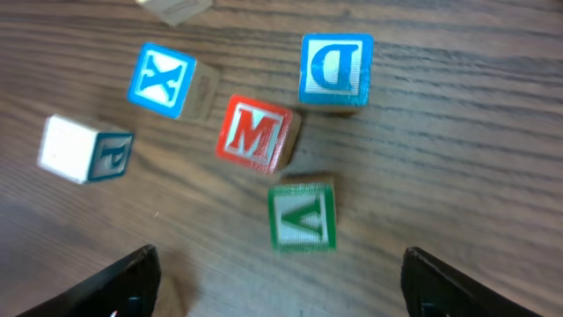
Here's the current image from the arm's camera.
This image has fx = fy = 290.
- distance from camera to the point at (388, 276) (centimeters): 15.0
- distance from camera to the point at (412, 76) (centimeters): 14.1
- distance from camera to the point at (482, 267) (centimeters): 14.0
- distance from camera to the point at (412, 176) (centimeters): 14.4
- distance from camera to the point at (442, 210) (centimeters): 14.3
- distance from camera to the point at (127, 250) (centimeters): 18.2
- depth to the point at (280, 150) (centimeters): 12.7
